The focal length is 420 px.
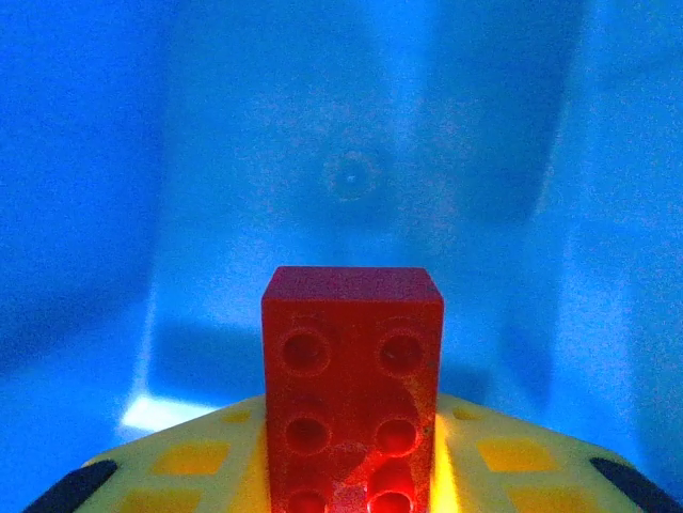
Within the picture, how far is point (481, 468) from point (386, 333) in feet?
0.083

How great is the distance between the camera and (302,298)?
7.4cm

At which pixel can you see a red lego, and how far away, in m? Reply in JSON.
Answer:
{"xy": [352, 374], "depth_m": 0.076}

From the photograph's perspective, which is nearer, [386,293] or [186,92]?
[386,293]

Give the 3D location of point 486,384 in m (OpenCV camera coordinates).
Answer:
(0.052, 0.045, 0.152)

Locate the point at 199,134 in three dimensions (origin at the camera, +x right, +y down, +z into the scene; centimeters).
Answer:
(-4.7, -4.1, 13.5)

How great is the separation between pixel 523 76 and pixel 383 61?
1.76 inches

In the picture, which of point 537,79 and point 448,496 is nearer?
point 448,496

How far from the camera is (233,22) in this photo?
0.129 meters

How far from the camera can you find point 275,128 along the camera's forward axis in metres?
0.136

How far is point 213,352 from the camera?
151 millimetres

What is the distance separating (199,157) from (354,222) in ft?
0.183

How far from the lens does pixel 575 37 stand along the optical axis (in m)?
0.129

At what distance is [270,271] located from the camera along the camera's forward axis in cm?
14.5

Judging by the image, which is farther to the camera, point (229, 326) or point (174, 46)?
point (229, 326)

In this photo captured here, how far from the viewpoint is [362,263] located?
144mm

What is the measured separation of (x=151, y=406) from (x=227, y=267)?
0.062m

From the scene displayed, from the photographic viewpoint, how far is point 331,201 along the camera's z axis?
0.459 feet
